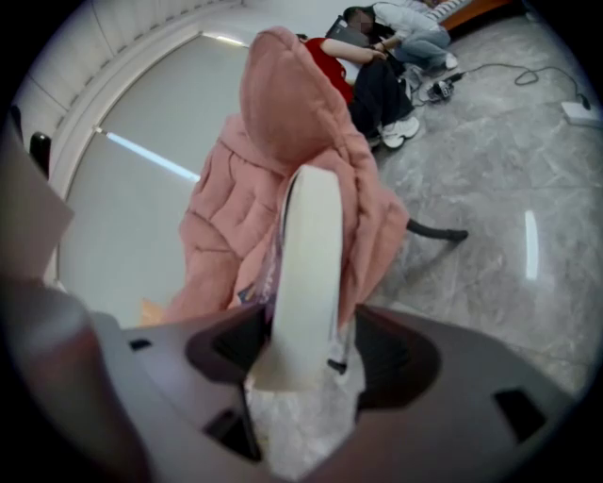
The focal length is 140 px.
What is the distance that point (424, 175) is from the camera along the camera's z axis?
468mm

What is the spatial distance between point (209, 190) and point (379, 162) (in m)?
0.98

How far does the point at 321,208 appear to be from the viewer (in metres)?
0.10

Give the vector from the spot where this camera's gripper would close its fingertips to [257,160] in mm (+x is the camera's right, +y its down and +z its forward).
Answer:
(-165, -334, 352)

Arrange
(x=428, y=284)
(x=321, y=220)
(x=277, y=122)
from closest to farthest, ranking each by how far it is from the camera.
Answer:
(x=321, y=220)
(x=277, y=122)
(x=428, y=284)

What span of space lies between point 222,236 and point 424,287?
768 mm

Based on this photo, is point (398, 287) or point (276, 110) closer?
point (276, 110)

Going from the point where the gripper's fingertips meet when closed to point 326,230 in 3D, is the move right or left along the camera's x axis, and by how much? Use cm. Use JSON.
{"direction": "right", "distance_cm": 2.2}

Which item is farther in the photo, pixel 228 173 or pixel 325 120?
pixel 228 173

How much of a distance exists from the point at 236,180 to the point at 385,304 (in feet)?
2.54

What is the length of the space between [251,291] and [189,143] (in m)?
1.28

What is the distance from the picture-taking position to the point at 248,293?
0.847 ft

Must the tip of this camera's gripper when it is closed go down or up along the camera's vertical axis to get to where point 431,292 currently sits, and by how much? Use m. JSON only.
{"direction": "down", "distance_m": 0.108}

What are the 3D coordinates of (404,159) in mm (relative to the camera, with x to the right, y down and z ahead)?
(516, -414, 596)

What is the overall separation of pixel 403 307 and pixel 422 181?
1.642ft

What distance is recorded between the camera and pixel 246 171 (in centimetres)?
51.3

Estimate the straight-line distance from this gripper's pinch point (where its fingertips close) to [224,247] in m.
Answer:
0.53

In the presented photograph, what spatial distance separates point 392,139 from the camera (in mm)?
635

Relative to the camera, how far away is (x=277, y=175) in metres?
0.45

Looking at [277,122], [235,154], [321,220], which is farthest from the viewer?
[235,154]

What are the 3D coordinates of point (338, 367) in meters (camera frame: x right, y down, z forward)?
(0.128, 0.497, 0.431)

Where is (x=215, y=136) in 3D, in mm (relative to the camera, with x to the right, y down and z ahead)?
(-716, -815, 867)

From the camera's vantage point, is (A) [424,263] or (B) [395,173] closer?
(A) [424,263]

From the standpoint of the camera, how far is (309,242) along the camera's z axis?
0.09 metres

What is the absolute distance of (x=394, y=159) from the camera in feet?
2.20

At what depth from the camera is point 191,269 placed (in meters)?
0.41

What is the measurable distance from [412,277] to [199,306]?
62.2 cm
